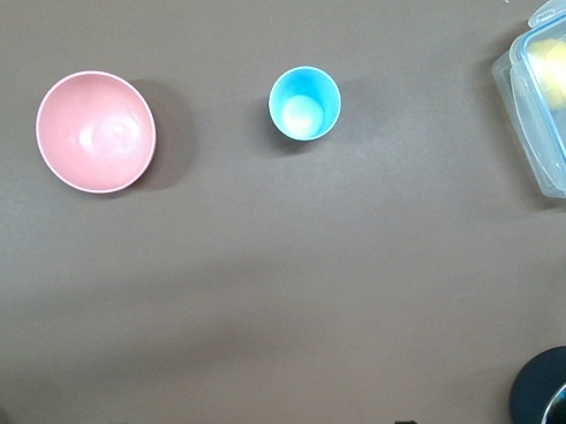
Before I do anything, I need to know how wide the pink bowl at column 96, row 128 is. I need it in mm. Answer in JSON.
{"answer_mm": 134}
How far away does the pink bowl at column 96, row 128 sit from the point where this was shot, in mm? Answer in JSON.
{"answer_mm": 538}
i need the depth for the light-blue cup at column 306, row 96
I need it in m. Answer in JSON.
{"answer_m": 0.545}
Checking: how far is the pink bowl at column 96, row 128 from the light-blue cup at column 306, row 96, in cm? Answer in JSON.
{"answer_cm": 25.8}
